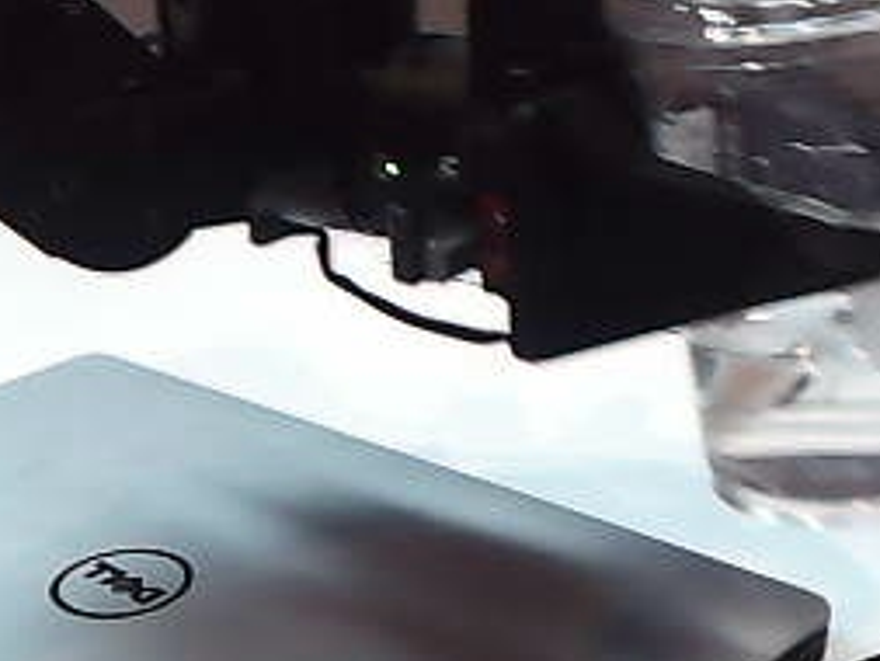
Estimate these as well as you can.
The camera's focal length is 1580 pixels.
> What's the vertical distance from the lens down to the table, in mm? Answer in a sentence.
It's 229 mm up.
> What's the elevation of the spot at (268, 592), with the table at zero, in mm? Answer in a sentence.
Its height is 19 mm.
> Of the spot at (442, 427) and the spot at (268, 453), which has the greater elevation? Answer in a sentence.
The spot at (268, 453) is higher.
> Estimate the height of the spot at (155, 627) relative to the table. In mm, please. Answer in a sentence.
Its height is 20 mm.
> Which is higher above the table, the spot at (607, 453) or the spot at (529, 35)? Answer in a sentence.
It's the spot at (529, 35).
